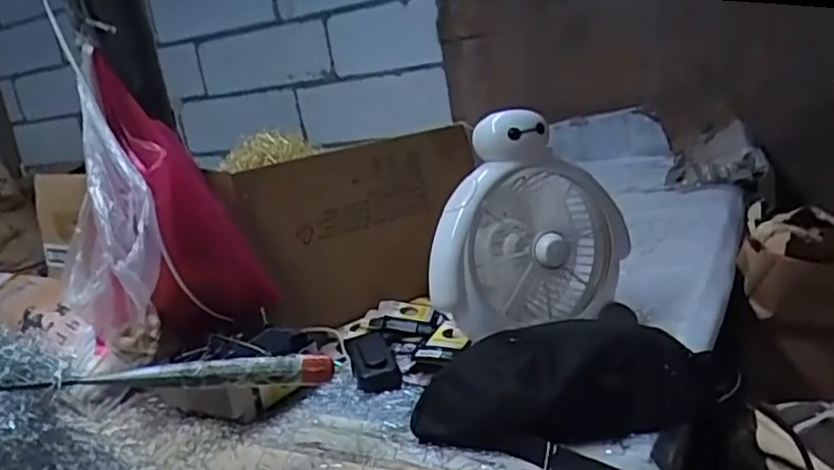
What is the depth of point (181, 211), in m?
0.671
